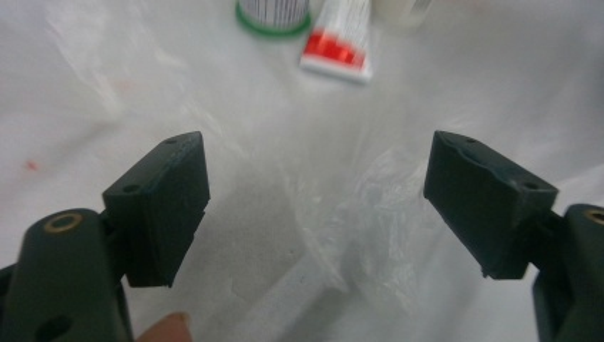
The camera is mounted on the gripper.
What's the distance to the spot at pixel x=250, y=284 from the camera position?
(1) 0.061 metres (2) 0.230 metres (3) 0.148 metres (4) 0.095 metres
(4) 0.095 metres
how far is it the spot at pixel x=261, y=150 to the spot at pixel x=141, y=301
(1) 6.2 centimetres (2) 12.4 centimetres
(1) 6.2 centimetres
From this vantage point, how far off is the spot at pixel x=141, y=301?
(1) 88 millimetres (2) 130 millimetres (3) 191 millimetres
(1) 88 millimetres
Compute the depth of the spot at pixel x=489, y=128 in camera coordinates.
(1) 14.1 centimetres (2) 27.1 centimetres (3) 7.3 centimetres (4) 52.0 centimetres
(1) 14.1 centimetres
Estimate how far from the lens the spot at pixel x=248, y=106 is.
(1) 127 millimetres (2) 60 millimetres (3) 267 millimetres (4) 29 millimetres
(1) 127 millimetres
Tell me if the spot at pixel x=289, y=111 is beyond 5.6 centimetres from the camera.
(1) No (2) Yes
(2) Yes
